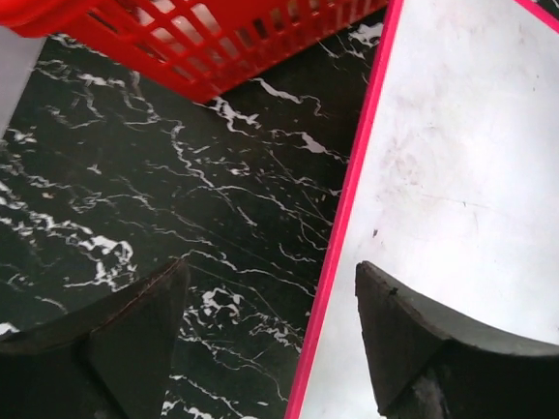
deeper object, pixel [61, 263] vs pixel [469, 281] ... pixel [61, 263]
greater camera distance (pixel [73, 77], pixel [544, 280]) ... pixel [73, 77]
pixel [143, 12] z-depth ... 22.9 cm
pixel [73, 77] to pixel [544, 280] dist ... 50.3 cm
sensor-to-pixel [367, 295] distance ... 13.1 cm
